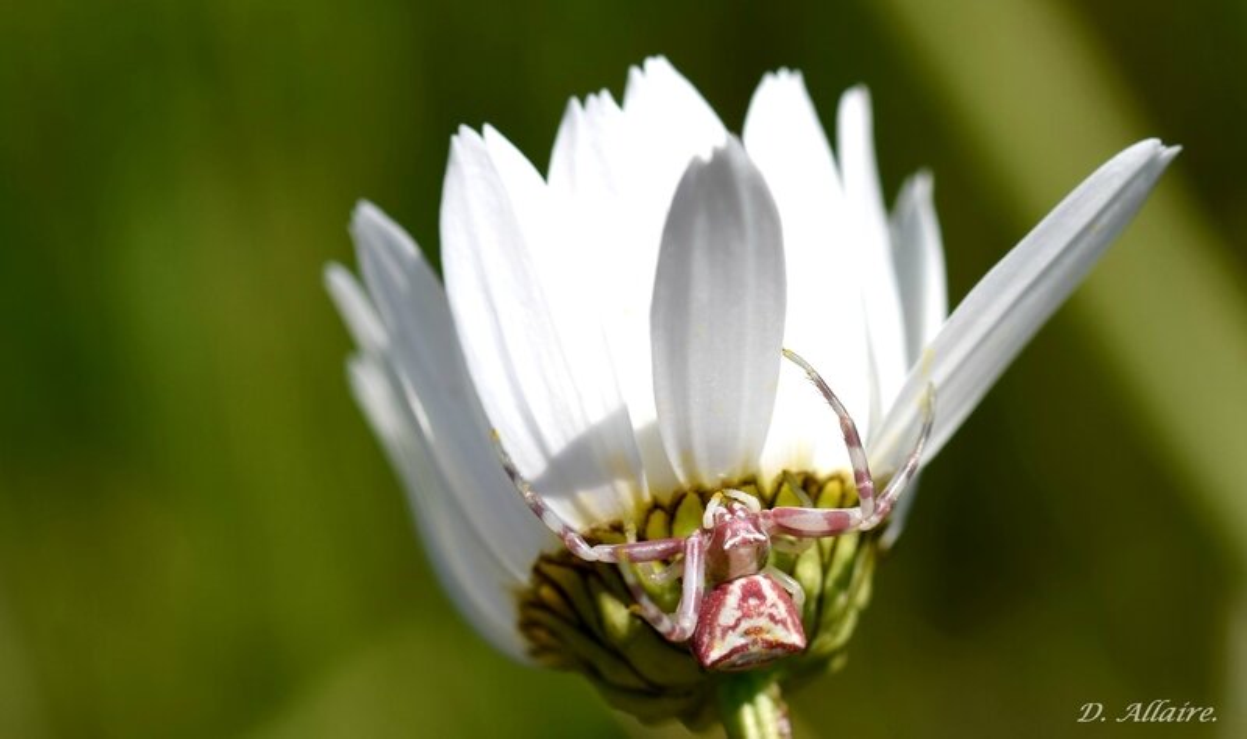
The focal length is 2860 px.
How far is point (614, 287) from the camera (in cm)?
11.1
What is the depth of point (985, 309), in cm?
10.8
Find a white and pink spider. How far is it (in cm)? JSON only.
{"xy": [742, 555], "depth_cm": 10.7}
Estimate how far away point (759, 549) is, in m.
0.107
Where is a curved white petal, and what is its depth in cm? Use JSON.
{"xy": [811, 279], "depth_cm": 11.3}
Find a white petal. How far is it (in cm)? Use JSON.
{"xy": [435, 427], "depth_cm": 11.4}
